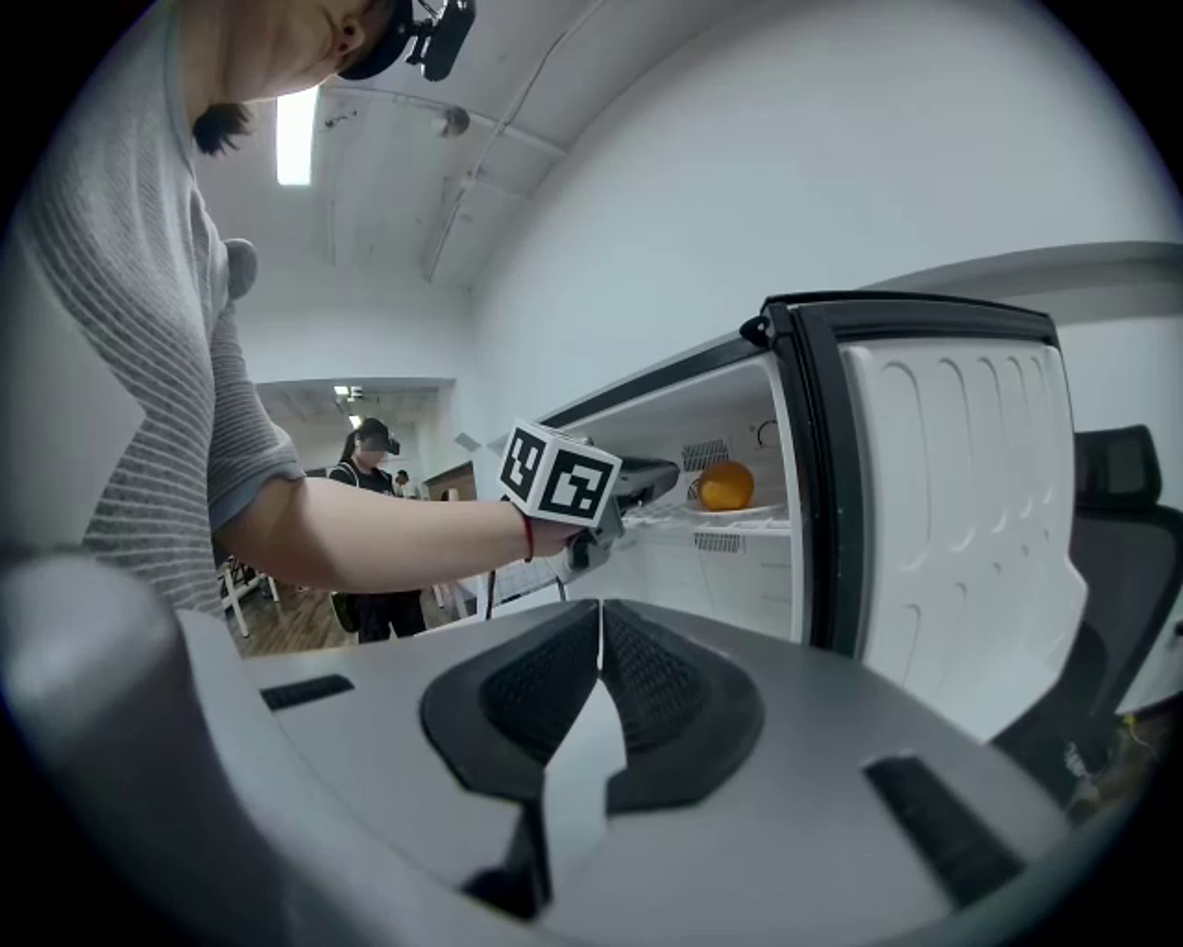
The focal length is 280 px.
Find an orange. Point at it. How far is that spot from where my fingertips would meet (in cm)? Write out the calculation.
Where the fingertips would meet: at (579, 597), depth ~ 10.7 cm
Orange: at (727, 483), depth ~ 31.7 cm
Forward = object depth - fingertip depth = 31.7 - 10.7 = 21.0 cm
Right of the fingertips ~ 16.3 cm
Down from the fingertips ~ -3.1 cm
Distance = sqrt(forward**2 + right**2 + down**2) = sqrt(21.0**2 + 16.3**2 + (-3.1)**2) = 26.8 cm
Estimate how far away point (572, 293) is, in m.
1.342
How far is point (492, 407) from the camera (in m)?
2.246
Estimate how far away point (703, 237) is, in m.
0.767
